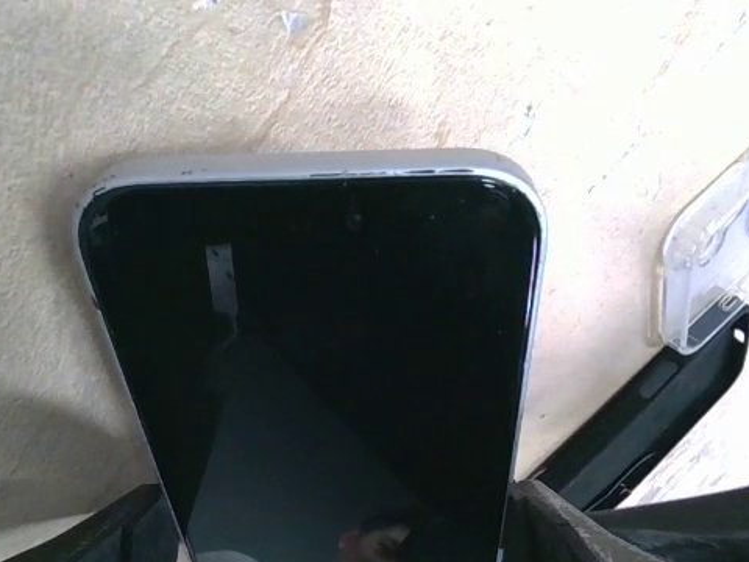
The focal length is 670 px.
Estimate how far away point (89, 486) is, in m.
0.14
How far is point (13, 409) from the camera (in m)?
0.12
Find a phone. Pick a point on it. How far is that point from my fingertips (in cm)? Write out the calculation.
Where the fingertips would meet: pixel (344, 494), depth ≈ 14.8 cm
Phone: pixel (312, 280), depth ≈ 10.7 cm
Forward = object depth − fingertip depth = 10.7 − 14.8 = -4.1 cm
Right of the fingertips ≈ -0.3 cm
Down from the fingertips ≈ -4.1 cm
Distance = √(forward² + right² + down²) = √((-4.1)² + (-0.3)² + (-4.1)²) = 5.8 cm
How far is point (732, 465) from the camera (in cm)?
50.6
